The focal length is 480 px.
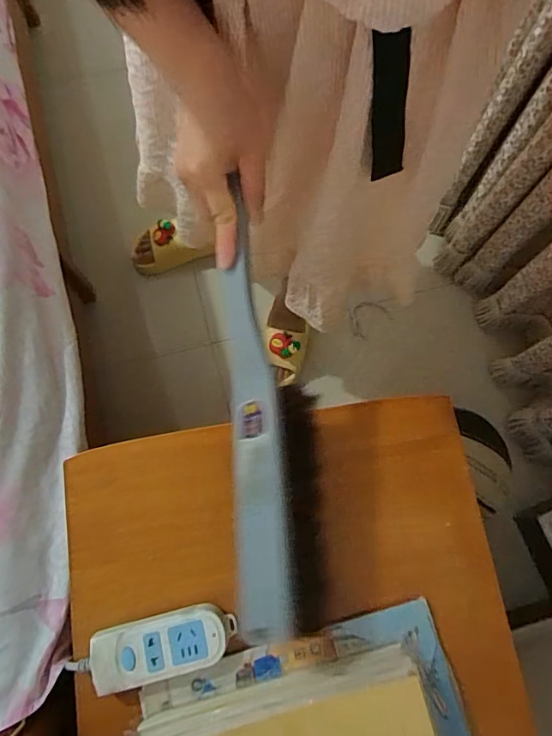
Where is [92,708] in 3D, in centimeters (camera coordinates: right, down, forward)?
(-18.5, 34.2, 48.7)

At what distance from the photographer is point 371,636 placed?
483 mm

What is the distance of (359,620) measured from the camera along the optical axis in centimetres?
48.9

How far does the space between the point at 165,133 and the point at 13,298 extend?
0.279 m

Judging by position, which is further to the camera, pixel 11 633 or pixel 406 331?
pixel 406 331

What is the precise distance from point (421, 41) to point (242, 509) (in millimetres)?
397

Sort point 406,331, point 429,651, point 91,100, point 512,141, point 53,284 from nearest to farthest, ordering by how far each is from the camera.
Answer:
point 429,651 → point 53,284 → point 512,141 → point 406,331 → point 91,100

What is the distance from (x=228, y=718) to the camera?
0.436 metres

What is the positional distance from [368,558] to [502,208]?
70.7 cm

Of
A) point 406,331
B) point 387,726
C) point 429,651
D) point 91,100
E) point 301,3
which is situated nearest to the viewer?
point 301,3

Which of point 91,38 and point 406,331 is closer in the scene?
point 406,331

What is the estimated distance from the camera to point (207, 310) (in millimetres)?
1135

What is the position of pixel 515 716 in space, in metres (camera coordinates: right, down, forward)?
(0.232, 0.337, 0.469)

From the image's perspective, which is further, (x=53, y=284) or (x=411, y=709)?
(x=53, y=284)

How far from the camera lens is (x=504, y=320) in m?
1.069

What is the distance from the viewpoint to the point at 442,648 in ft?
1.585

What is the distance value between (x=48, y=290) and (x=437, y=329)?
865 millimetres

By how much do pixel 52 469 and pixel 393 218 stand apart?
490mm

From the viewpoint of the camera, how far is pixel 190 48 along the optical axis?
36.2 cm

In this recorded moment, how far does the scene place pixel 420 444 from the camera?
0.543 metres

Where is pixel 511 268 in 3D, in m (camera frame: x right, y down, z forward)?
(0.492, -0.207, 1.015)

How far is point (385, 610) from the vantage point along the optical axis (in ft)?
1.614

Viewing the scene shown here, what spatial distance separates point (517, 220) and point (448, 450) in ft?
1.888
